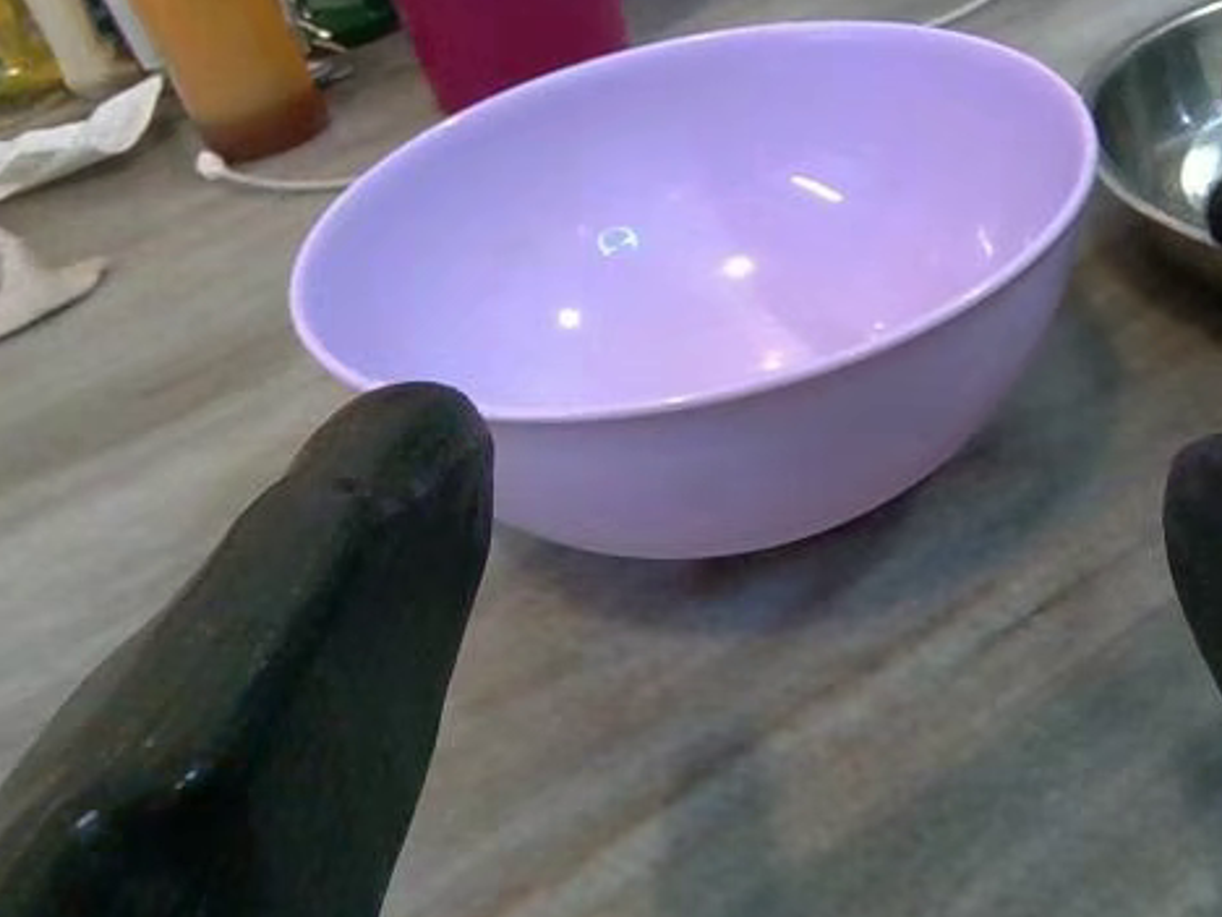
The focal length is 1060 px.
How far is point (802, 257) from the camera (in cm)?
25.0
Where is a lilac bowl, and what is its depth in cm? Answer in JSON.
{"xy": [701, 259], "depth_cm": 25.5}
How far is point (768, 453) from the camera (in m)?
0.146
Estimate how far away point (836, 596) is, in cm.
18.6
